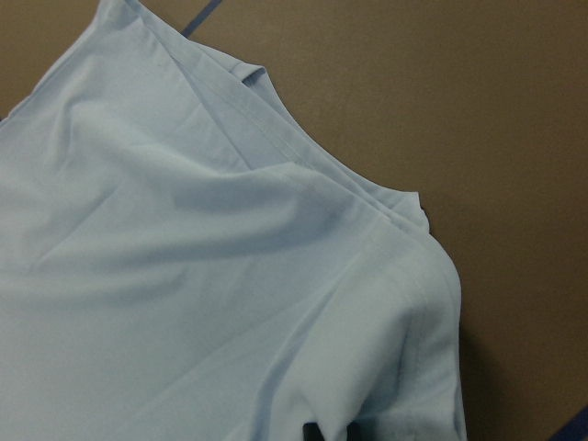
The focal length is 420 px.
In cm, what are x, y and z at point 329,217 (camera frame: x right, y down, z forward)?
(2.3, -0.1, 28.2)

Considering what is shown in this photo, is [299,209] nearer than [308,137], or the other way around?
[299,209]

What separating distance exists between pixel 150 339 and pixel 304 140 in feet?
0.607

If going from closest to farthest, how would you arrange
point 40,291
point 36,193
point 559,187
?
point 559,187, point 40,291, point 36,193

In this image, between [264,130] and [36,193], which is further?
[36,193]

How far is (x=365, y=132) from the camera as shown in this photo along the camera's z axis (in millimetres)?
306

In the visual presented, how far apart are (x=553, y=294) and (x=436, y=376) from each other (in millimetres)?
89

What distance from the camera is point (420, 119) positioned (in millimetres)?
295

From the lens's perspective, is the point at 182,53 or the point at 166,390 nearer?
the point at 166,390

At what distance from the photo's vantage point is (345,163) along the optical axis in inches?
12.02

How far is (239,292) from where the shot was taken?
0.294m

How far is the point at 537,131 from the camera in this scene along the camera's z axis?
0.879 ft

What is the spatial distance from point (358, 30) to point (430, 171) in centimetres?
12.8

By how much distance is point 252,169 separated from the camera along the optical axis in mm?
327

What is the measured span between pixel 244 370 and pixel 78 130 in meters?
0.278

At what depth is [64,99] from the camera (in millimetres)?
418

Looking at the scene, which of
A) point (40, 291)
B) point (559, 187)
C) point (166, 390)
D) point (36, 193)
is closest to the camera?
point (559, 187)

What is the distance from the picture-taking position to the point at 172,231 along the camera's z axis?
1.043ft

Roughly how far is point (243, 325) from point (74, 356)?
145mm

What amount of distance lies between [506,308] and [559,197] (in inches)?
2.91

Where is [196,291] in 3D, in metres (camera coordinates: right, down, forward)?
(-0.071, 0.052, 0.304)

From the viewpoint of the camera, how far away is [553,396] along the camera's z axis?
23.2 centimetres

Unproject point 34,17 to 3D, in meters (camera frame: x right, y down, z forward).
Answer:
(-0.289, -0.223, 0.469)
